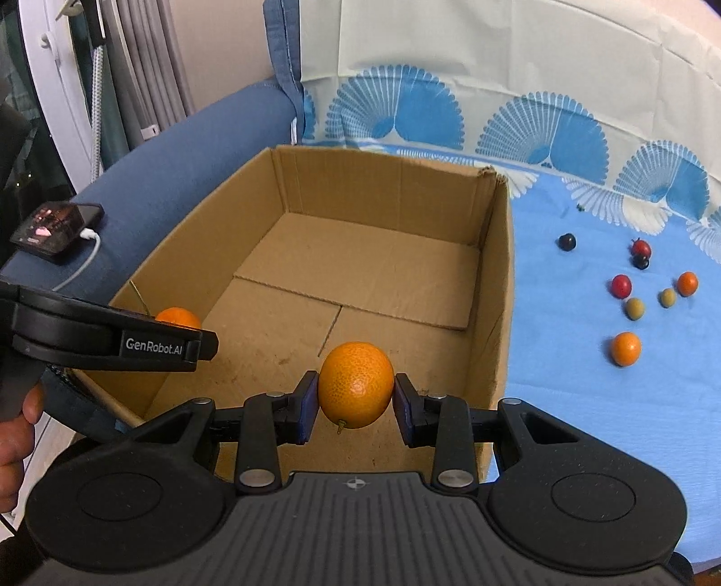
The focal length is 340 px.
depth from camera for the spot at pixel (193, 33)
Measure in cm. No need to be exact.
It's 67 cm away.

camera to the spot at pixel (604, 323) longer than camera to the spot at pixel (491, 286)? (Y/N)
Y

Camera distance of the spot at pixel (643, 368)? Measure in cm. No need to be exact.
Close to 28 cm.

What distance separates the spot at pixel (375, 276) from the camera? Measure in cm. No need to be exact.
Maybe 37 cm.

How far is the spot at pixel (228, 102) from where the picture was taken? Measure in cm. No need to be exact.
That's 51 cm.

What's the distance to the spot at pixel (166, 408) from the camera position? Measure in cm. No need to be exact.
27 cm or so.

